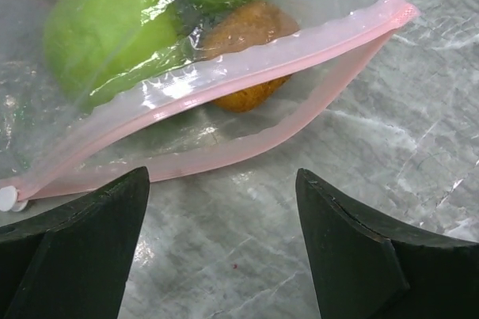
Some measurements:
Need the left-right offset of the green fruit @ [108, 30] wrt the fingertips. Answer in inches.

left 2.1

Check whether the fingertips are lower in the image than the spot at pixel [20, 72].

yes

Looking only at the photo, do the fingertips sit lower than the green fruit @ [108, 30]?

yes

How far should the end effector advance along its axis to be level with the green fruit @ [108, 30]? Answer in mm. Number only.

51

